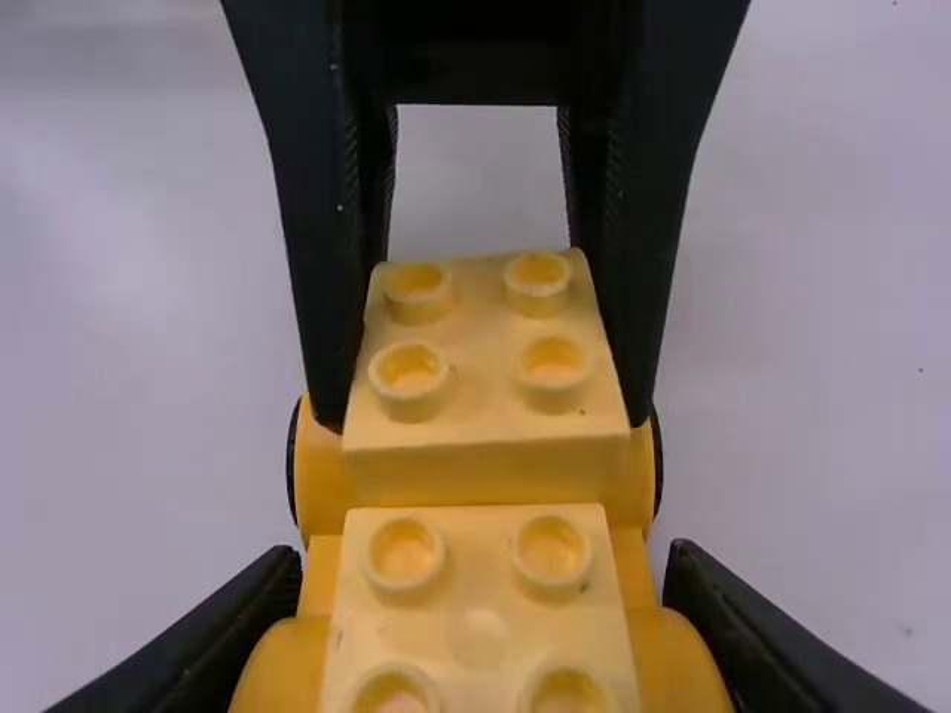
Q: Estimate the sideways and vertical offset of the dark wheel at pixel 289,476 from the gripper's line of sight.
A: 1.2 inches to the left / 0.6 inches up.
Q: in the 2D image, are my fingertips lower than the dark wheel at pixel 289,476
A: Yes.
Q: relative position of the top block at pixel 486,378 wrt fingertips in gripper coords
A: 0.0 inches to the right / 1.5 inches up / 0.1 inches back.
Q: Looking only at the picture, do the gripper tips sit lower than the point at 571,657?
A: No.
